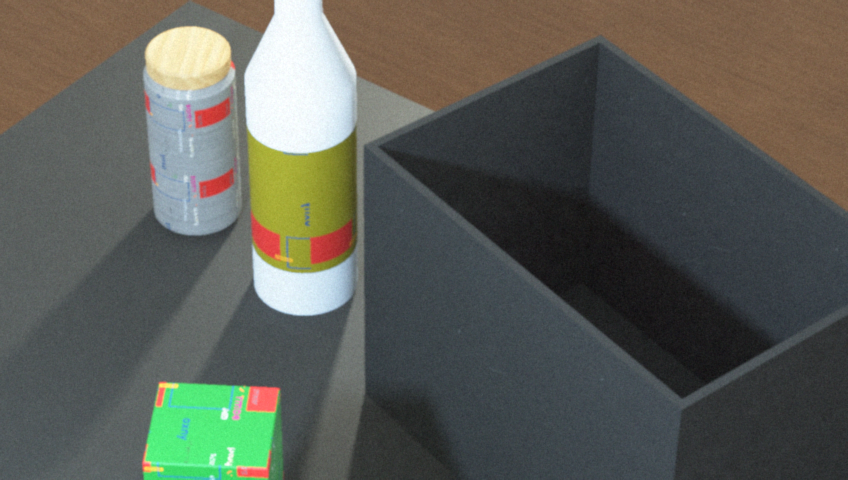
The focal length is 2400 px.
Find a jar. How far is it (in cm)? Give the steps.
Pixel: (192, 131)
Opposite edges: (185, 27), (200, 235)
Apparent size = √((200 - 185)² + (235 - 27)²) = 209 px
Actual size ≈ 15.9 cm
Depth = focal length × actual size / apparent size = 2400 × 15.9 / 209 = 182.6 cm
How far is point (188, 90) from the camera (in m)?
1.706
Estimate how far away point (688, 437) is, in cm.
137.2
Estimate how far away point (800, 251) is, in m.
1.529
